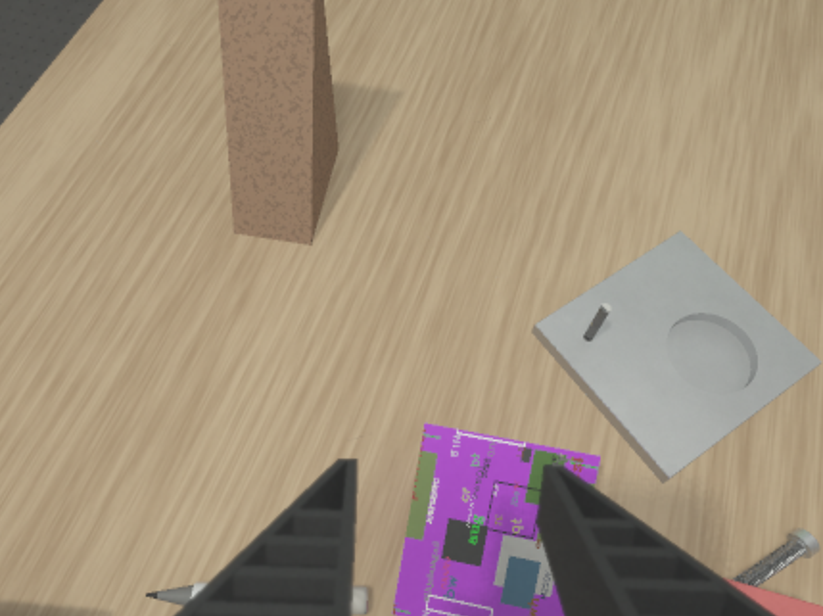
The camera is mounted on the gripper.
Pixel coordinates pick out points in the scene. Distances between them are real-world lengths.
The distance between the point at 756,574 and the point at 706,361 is 10.7 centimeters.
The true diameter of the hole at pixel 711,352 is 4.6 centimeters.
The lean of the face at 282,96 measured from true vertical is 26°.
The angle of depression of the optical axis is 62°.
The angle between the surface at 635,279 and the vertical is 90°.
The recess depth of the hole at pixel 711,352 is 0.8 centimeters.
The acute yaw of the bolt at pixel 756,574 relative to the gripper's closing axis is 30°.
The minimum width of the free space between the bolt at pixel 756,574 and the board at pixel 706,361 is 4.8 centimeters.
